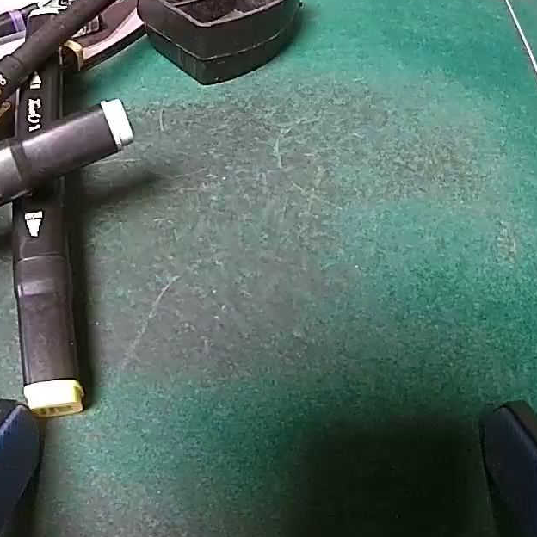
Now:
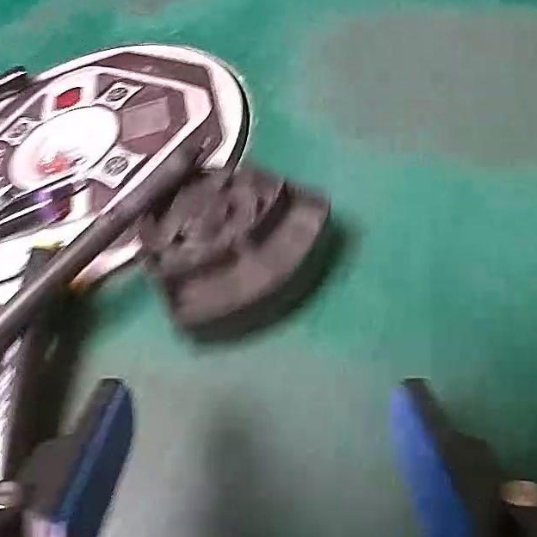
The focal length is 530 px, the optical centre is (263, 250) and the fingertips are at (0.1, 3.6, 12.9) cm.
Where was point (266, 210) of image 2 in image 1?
out of view
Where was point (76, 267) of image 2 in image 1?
[80, 27]
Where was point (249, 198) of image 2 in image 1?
out of view
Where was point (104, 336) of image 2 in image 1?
[106, 94]
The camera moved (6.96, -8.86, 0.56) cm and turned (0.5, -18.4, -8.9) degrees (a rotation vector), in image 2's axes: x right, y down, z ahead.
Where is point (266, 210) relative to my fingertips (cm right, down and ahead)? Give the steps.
In image 1: out of view, so can't triangulate
Depth ≈ 16.9 cm
Right of the camera = (x − centre x) × depth / focal length = (266 − 263) × 16.9 / 530 = 0.1 cm
Down from the camera = (y − centre y) × depth / focal length = (210 − 250) × 16.9 / 530 = -1.3 cm
Offset = (right, down, depth) − fingertips = (0.1, -1.3, 16.9) − (0.1, 3.6, 12.9) = (0.0, -4.9, 4.0) cm
Would the fingertips close on that exact spot? no
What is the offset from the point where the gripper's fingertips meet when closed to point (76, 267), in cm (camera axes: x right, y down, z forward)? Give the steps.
In image 1: (80, 27)
Lens distortion: too large to triangulate
Depth ≈ 17.7 cm
Right of the camera ≈ -6.6 cm
Down from the camera ≈ 0.6 cm
Offset = (right, down, depth) − fingertips = (-6.6, 0.6, 17.7) − (0.1, 3.6, 12.9) = (-6.7, -3.0, 4.8) cm
Would the fingertips close on that exact spot? no
